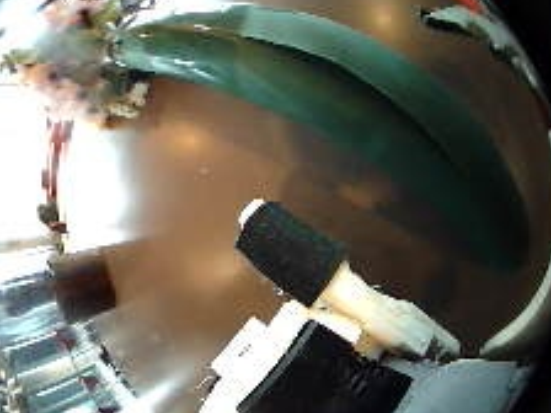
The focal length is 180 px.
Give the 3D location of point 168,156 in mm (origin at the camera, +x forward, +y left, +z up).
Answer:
(126, 81, 41)

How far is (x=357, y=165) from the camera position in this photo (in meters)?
0.083

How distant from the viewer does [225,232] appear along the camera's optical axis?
111 mm

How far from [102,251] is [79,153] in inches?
8.70

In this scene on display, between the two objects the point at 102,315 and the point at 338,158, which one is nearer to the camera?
the point at 338,158

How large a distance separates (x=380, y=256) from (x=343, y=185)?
37 millimetres

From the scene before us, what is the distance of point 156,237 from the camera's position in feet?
0.458

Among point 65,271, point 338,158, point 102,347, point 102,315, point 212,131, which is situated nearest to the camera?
point 338,158

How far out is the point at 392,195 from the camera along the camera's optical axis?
79mm

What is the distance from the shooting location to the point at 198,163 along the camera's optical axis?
11.6 cm

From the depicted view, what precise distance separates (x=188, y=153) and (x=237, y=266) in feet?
0.279

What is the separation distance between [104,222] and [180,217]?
0.588ft

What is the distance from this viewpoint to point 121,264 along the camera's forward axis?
0.176m

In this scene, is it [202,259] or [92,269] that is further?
[92,269]

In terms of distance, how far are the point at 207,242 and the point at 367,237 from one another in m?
0.094

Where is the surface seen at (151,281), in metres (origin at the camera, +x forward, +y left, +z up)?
(0.150, 0.122, -0.077)

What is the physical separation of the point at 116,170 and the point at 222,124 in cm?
16.1

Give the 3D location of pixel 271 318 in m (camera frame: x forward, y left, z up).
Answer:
(0.103, -0.001, -0.068)

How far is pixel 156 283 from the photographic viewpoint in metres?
0.147

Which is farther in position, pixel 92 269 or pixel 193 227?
pixel 92 269

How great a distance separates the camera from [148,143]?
0.444 ft

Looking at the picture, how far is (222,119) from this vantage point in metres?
0.106

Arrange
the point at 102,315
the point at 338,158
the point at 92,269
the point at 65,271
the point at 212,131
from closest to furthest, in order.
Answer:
the point at 338,158 < the point at 212,131 < the point at 65,271 < the point at 92,269 < the point at 102,315
